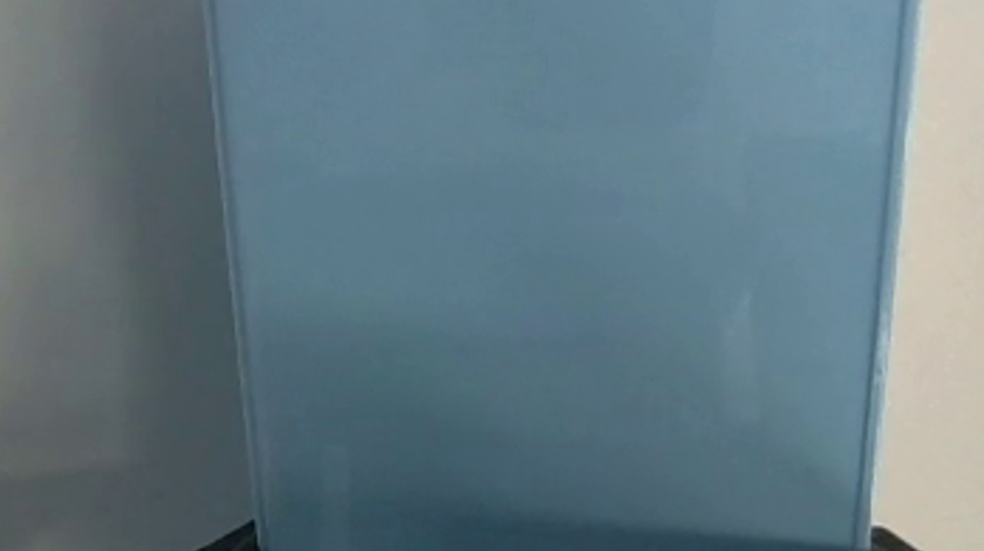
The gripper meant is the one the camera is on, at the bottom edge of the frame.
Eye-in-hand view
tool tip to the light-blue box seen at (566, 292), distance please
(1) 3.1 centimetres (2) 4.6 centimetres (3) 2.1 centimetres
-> 2
